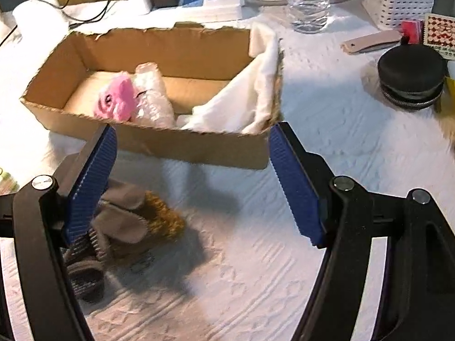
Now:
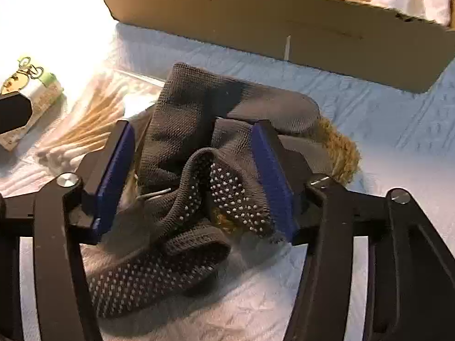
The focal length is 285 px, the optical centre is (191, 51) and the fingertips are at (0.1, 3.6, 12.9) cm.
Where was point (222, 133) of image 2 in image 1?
[98, 208]
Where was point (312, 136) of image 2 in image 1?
[143, 213]
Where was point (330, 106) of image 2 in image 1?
[179, 187]
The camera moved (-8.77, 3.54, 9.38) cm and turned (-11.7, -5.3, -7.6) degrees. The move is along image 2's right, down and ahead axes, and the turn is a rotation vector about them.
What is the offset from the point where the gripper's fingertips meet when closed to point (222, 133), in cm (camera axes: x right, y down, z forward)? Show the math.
Match in image 1: (98, 208)
Lens distortion: too large to triangulate
Depth by eye ≈ 12.9 cm
Right of the camera = (x - centre x) × depth / focal length = (222 - 191) × 12.9 / 285 = 1.4 cm
Down from the camera = (y - centre y) × depth / focal length = (133 - 51) × 12.9 / 285 = 3.7 cm
From the fingertips = (right, down, depth) - fingertips = (1.4, 3.7, 12.9) - (0.1, 3.6, 12.9) = (1.3, 0.1, 0.0) cm
Between the fingers? yes
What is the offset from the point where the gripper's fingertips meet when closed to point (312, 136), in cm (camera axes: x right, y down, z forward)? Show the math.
Match in image 1: (143, 213)
Lens distortion: too large to triangulate
Depth by eye ≈ 11.4 cm
Right of the camera ≈ 5.4 cm
Down from the camera ≈ 3.8 cm
From the fingertips = (right, down, depth) - fingertips = (5.4, 3.8, 11.4) - (0.1, 3.6, 12.9) = (5.3, 0.2, -1.5) cm
Between the fingers? no
